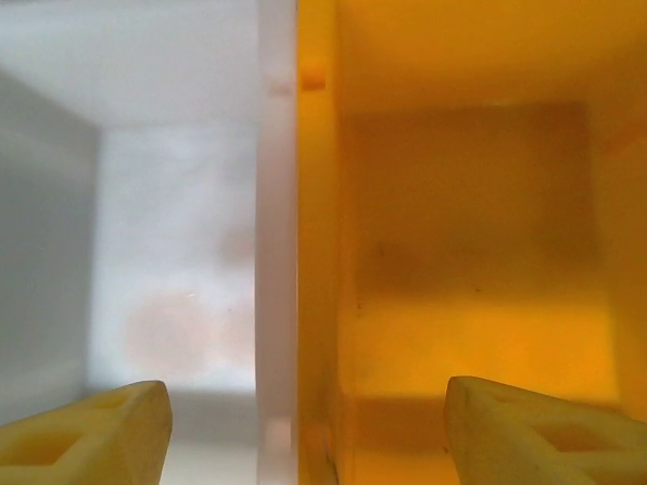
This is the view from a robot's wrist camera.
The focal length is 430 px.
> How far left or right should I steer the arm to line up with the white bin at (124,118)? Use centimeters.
8.1 cm left
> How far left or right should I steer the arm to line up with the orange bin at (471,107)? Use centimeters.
7.1 cm right
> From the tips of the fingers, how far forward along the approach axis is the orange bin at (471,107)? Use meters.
about 0.113 m
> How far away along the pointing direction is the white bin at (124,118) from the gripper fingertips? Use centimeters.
about 12.8 cm
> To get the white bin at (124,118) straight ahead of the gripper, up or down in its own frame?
up
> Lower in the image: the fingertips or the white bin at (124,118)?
the fingertips
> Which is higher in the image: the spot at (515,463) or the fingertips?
the fingertips
